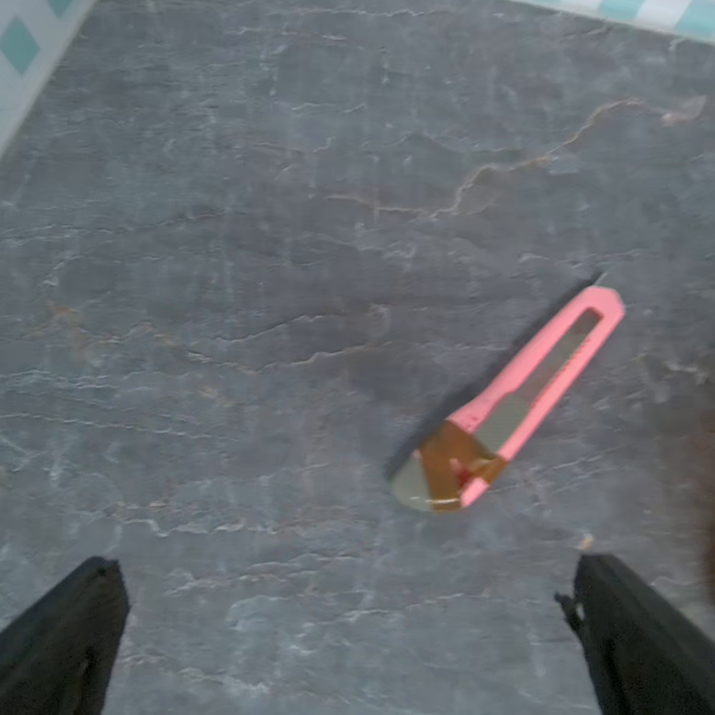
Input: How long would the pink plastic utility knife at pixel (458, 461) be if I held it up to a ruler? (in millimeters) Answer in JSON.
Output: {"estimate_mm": 156}
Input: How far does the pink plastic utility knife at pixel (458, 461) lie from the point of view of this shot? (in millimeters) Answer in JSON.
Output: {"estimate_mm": 226}
